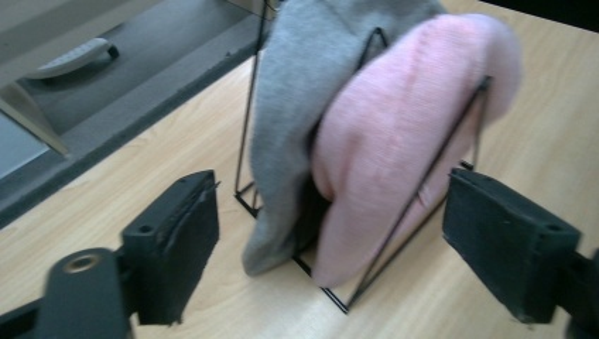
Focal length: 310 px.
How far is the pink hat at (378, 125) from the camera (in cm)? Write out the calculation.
Physical span: about 5.5 cm
Edges: (342, 92), (426, 168)
Span in the image = sqrt((426 - 342)^2 + (168 - 92)^2) = 113 px
Depth = focal length * physical span / span in the image = 310 * 5.5 / 113 = 15.1 cm
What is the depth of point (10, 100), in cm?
109.7
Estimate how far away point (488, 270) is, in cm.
7.7
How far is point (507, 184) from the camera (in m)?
0.294
